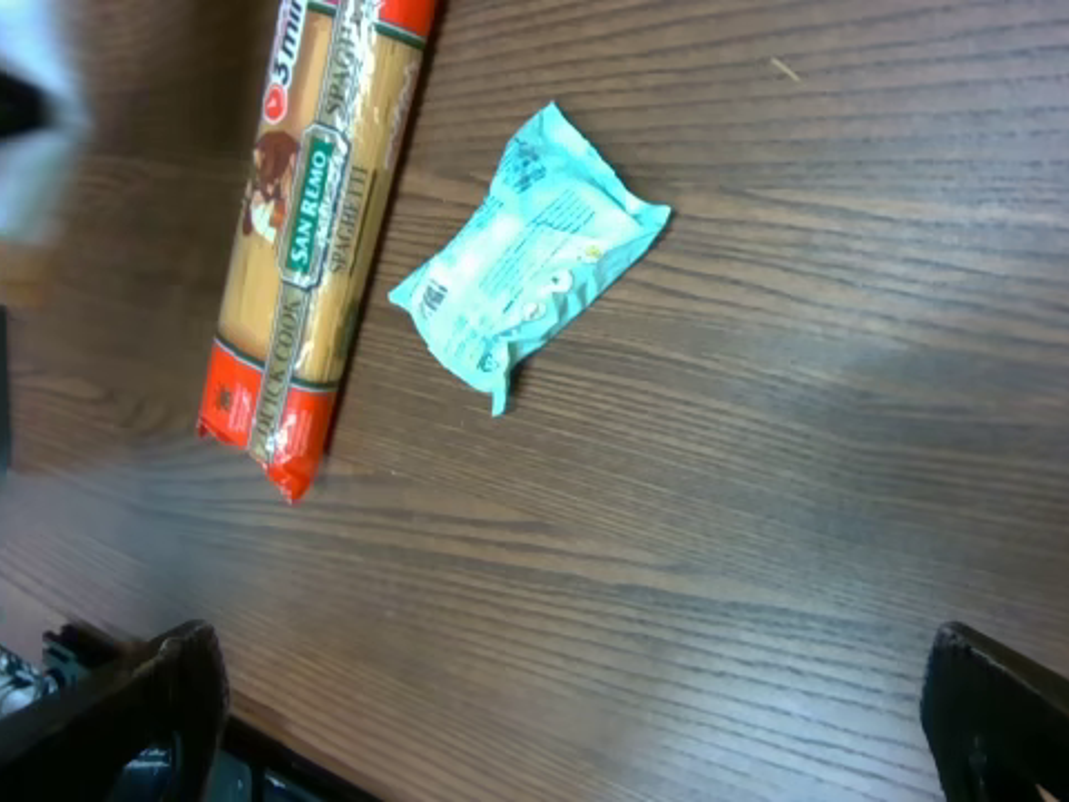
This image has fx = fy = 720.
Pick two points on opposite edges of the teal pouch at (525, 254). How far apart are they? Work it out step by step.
Physical size ≈ 11.9 cm
Opposite edges: (437, 355), (605, 164)
Size in pixels = sqrt((605 - 437)^2 + (355 - 164)^2) = 254 px
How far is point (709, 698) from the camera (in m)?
0.329
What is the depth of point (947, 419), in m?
0.271
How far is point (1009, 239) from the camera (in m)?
0.254
